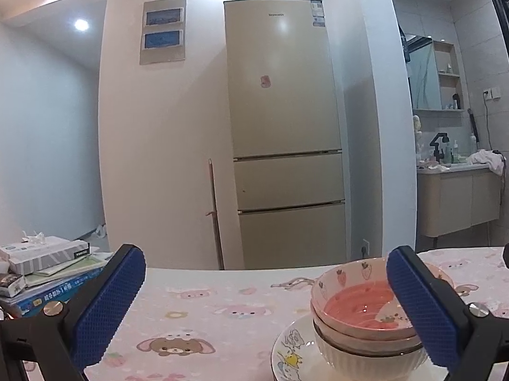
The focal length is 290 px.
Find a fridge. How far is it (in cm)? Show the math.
Pixel: (282, 86)
Endpoints: (232, 136), (338, 128)
Span in the image = √((338 - 232)² + (136 - 128)²) = 106 px
True span ≈ 50.3 cm
Distance from the camera = focal length · true span / span in the image = 290 · 50.3 / 106 = 137.6 cm
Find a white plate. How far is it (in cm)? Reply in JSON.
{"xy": [305, 378], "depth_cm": 20.9}
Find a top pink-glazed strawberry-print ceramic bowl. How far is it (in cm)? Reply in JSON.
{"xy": [355, 300], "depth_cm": 25.2}
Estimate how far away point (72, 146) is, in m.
3.009
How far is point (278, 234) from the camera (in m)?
1.323
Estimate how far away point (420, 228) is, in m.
1.580
